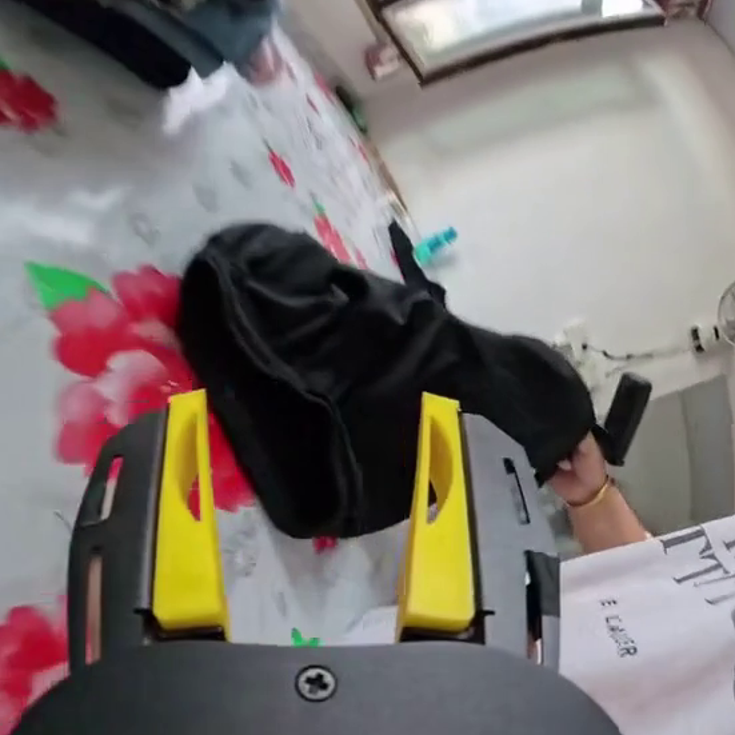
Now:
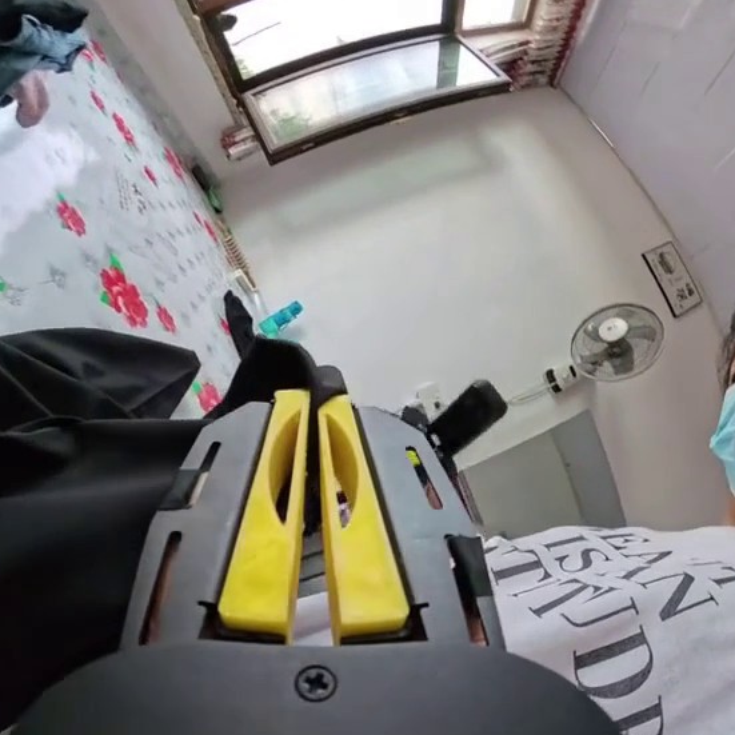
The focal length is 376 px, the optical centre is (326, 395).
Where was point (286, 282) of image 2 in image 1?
[438, 206]
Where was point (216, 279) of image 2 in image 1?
[378, 207]
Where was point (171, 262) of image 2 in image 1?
[350, 197]
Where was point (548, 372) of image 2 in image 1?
[693, 330]
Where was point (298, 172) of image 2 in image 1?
[449, 94]
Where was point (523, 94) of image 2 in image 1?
[676, 25]
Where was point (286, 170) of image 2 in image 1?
[437, 91]
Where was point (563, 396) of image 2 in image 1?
[704, 358]
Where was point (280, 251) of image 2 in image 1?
[432, 174]
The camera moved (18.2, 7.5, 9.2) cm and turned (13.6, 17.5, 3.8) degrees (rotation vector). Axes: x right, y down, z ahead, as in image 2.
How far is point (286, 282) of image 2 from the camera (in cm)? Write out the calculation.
Match in image 1: (438, 206)
Lens distortion: too large to triangulate
Depth ≈ 223.7 cm
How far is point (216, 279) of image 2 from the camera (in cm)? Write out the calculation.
Match in image 1: (378, 207)
Lens distortion: too large to triangulate
Depth ≈ 157.5 cm
